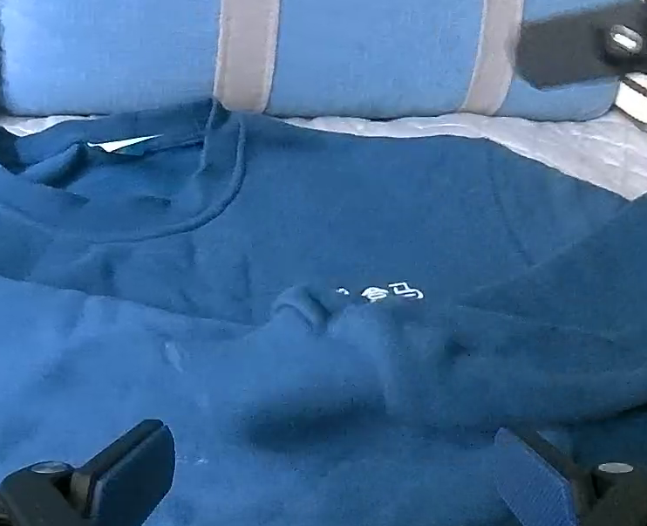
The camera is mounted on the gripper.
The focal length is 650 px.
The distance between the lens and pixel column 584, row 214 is 41.1 centimetres.
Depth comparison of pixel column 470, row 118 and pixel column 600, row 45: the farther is pixel column 470, row 118.
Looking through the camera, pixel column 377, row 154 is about 43.1 centimetres away.
